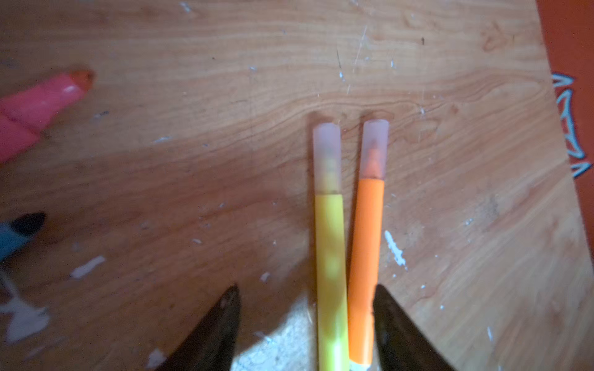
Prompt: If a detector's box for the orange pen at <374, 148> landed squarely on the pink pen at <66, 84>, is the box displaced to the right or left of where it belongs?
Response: left

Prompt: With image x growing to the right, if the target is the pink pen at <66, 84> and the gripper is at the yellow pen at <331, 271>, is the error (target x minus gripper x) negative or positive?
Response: negative

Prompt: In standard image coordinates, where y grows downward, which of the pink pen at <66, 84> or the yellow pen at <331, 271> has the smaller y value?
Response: the pink pen

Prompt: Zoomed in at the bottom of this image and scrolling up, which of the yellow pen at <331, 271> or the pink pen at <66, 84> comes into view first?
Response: the yellow pen

